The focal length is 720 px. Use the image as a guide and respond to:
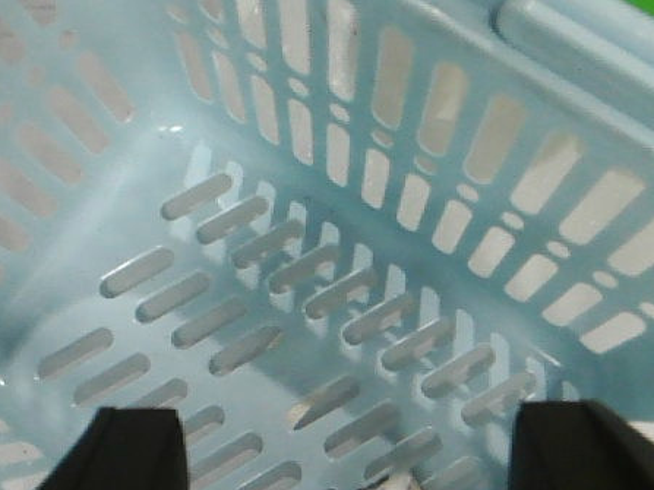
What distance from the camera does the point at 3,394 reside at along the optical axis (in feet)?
1.079

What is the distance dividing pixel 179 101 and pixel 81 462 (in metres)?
0.276

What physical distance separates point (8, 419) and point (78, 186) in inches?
4.27

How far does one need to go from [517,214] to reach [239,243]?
0.146 metres

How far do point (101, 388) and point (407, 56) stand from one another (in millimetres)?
209

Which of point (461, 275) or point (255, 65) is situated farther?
point (461, 275)

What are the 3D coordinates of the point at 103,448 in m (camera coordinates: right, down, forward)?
(-0.031, 0.028, 0.099)

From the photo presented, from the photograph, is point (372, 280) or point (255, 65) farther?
point (372, 280)

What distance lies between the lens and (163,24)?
0.977ft

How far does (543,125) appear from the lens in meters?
0.205

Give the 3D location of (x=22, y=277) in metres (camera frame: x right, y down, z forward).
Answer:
(-0.140, 0.015, 0.335)

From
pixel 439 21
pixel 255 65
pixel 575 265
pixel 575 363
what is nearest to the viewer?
pixel 439 21

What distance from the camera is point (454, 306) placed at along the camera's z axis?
339 mm

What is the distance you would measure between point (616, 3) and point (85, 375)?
0.875ft

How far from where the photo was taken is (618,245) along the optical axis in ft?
0.763

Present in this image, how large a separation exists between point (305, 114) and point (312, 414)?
0.440 ft

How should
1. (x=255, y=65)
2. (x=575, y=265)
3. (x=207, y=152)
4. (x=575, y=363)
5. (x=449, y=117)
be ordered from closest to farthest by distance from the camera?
(x=449, y=117)
(x=575, y=265)
(x=255, y=65)
(x=575, y=363)
(x=207, y=152)

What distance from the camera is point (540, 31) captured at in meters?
0.179

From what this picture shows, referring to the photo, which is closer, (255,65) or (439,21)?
(439,21)

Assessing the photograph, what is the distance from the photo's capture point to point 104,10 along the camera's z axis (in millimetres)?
281

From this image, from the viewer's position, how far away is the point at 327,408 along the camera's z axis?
32.7 centimetres

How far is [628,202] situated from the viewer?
0.211 metres

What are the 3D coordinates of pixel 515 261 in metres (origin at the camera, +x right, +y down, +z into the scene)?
(0.075, 0.006, 0.286)
